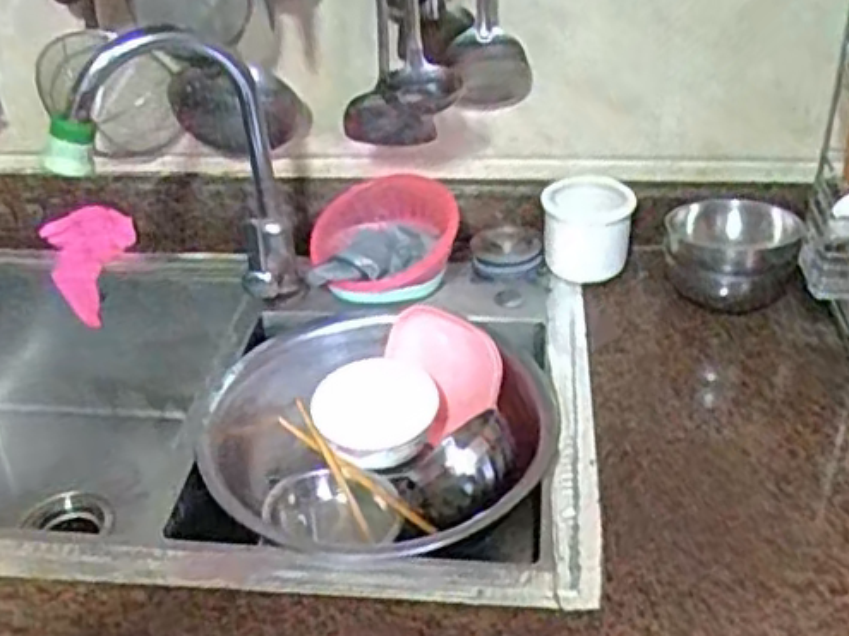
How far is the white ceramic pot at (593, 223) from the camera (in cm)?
110.2
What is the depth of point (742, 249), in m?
0.988
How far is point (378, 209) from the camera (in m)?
1.063
